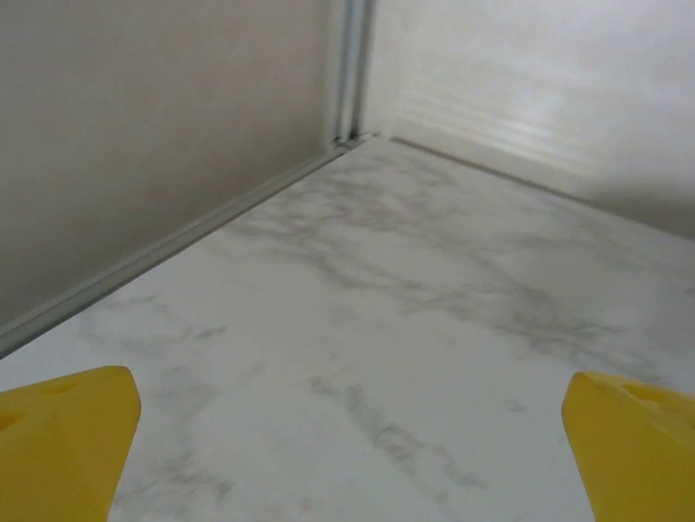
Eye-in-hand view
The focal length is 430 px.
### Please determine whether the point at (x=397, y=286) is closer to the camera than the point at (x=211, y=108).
yep

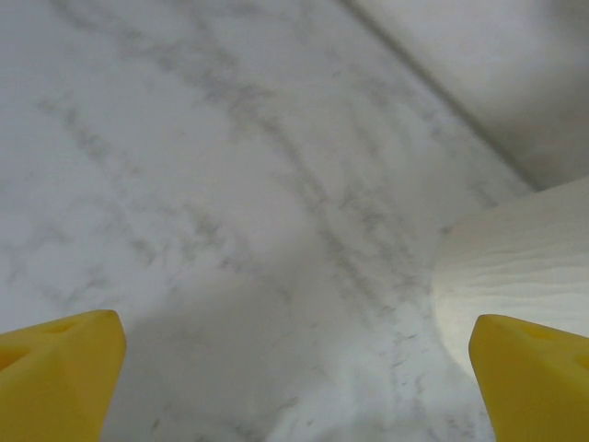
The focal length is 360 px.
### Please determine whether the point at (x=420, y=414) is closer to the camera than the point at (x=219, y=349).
nope

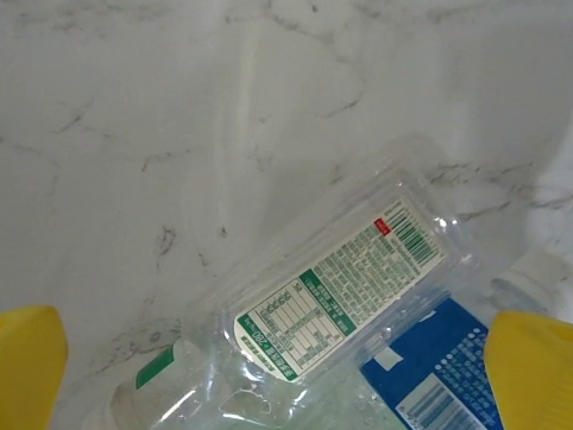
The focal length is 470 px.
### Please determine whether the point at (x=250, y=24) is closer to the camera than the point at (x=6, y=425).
nope

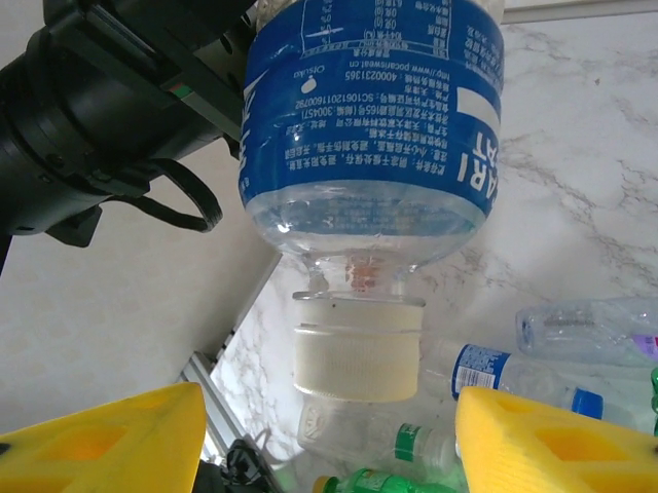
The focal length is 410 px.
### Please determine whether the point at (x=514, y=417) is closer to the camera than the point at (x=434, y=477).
yep

